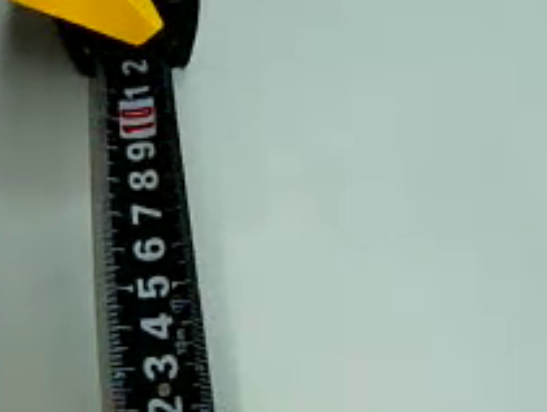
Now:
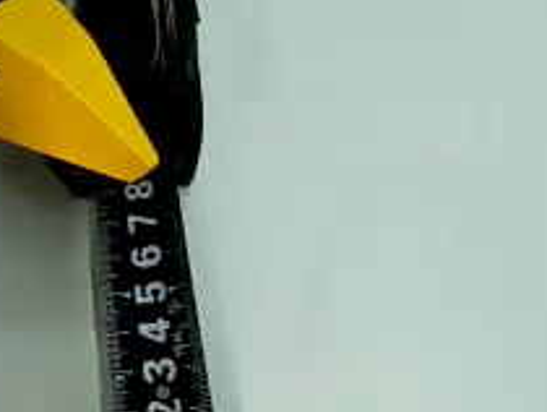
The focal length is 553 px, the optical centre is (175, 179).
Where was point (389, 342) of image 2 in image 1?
[373, 227]
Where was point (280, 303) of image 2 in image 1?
[271, 185]
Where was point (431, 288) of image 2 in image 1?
[413, 181]
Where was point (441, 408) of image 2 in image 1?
[423, 292]
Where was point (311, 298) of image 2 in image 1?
[300, 182]
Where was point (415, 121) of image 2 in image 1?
[401, 36]
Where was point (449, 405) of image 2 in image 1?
[430, 291]
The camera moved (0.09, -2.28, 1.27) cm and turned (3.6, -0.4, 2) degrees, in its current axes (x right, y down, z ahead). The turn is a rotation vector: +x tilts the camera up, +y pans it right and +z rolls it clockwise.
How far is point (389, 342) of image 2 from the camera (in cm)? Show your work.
Same point in image 1: (373, 227)
Lens distortion: too large to triangulate
Depth ≈ 13.6 cm
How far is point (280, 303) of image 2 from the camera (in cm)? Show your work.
Same point in image 1: (271, 185)
Lens distortion: small
Without the rotation = (271, 185) rotated by (-3.6, 0.4, -2) degrees = (276, 216)
Shift in y = 216 - 303 = -87 px
Pixels from centre = 216 - 179 = 37 px
Depth = (focal length * move down - pixels from centre * move ahead) / shift = (553 * (-2.28) - 37 * 1.27) / (-87) = (-1260.84 - 46.99) / (-87) = -1307.83 / (-87) = 15.0 cm
